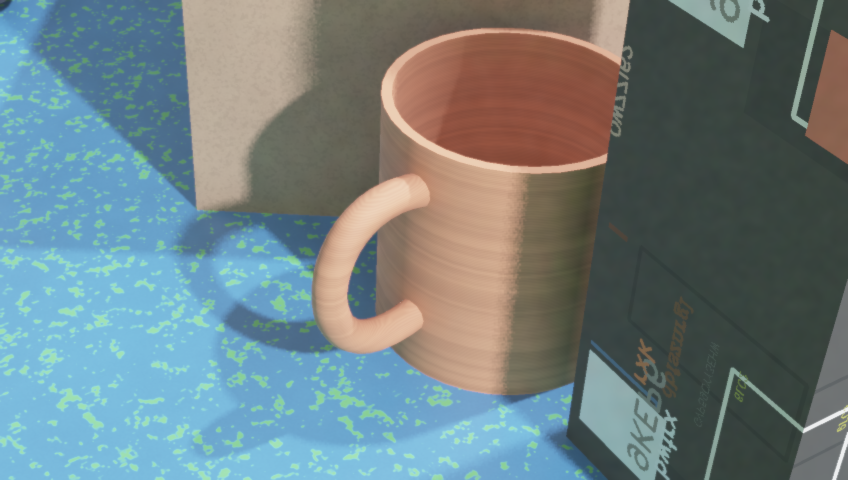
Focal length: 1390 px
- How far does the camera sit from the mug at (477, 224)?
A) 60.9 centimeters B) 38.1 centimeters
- B
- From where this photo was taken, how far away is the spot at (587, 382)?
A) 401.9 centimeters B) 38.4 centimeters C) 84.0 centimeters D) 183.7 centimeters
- B
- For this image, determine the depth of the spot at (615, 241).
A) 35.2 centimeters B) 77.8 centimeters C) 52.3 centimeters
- A
